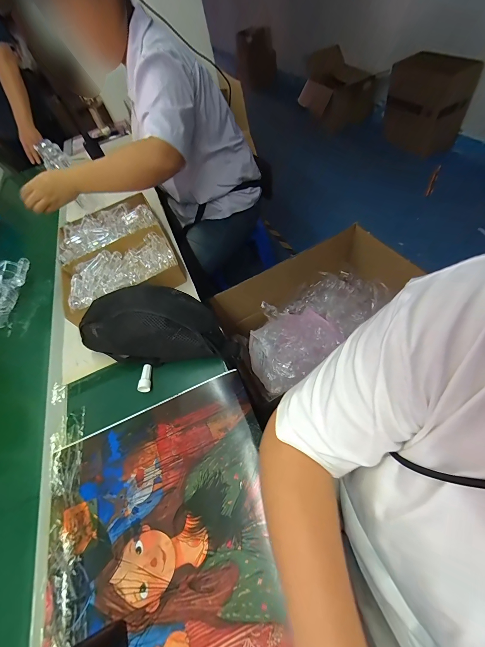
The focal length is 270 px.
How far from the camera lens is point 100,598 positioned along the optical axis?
326 millimetres

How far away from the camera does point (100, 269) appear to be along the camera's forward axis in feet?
2.046

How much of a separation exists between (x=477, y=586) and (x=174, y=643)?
1.016ft

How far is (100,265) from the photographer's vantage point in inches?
24.64

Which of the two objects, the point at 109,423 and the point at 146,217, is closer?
the point at 109,423

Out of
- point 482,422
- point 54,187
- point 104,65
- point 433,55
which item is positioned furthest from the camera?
point 433,55

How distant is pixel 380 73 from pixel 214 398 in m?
2.650

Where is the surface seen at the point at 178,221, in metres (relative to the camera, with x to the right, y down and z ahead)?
(-0.253, -0.408, 1.057)

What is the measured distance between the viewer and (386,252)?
2.891 ft

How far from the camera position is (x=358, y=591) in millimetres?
393

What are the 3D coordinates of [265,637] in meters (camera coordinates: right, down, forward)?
(0.024, 0.330, 0.280)

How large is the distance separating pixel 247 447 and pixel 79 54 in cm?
115.2

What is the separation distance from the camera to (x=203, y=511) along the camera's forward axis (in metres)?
0.355

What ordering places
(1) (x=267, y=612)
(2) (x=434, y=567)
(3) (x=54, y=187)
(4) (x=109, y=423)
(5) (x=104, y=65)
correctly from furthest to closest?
(5) (x=104, y=65)
(3) (x=54, y=187)
(4) (x=109, y=423)
(1) (x=267, y=612)
(2) (x=434, y=567)

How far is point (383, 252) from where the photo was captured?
2.903ft

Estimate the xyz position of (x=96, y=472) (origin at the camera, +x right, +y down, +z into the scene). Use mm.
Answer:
(-226, 230, 412)

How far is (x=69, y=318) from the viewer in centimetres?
55.3

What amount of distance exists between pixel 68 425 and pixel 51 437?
0.032 metres

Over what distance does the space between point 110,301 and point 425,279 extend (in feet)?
1.611

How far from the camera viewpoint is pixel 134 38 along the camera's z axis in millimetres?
675

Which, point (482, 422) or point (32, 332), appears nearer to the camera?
point (482, 422)

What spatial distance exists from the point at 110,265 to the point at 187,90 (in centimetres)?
47.5
